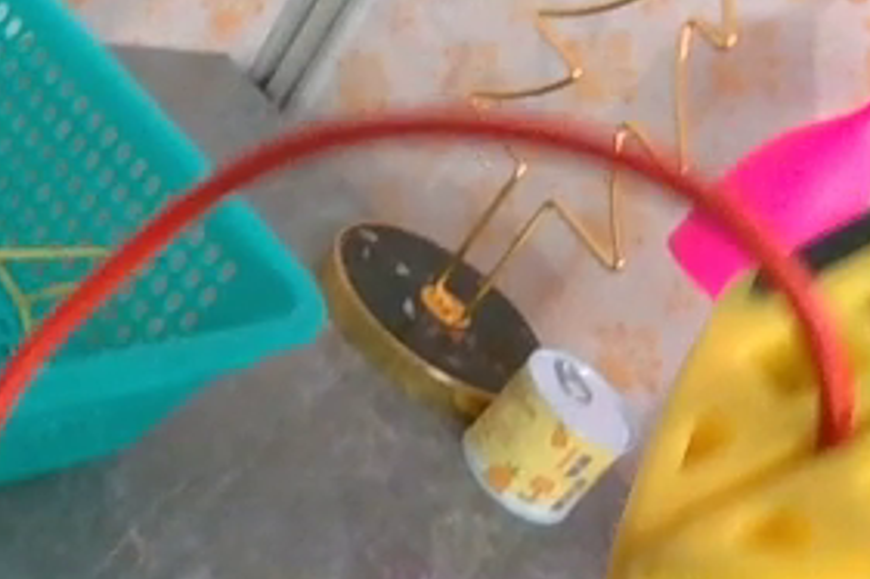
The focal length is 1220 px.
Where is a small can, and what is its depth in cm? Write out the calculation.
Pixel: (543, 444)
Edge pixels: (493, 498), (600, 377)
Size in the image = sqrt((600 - 493)^2 + (498 - 377)^2) = 162 px
Real size: about 9.4 cm
Distance from the camera = focal length * real size / size in the image = 1220 * 9.4 / 162 = 70.8 cm
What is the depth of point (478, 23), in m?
0.827
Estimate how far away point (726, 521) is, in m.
0.114
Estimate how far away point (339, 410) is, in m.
0.639
